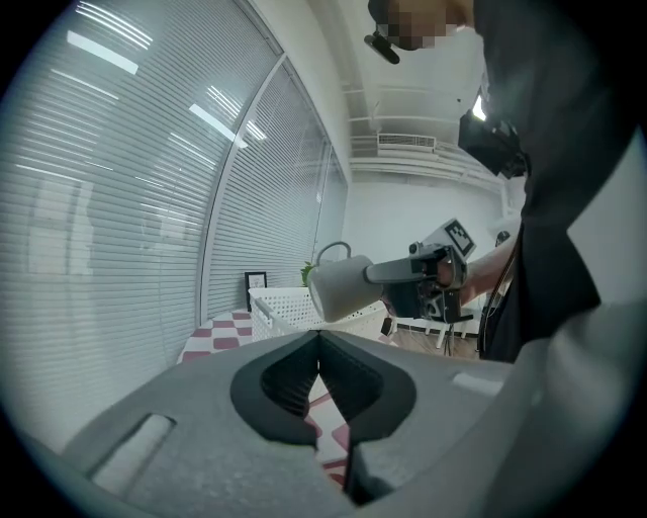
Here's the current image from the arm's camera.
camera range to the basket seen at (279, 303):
463 mm
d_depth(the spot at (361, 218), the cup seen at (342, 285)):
2525 mm
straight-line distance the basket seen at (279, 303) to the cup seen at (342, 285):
334 mm
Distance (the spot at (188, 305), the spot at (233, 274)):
254 mm
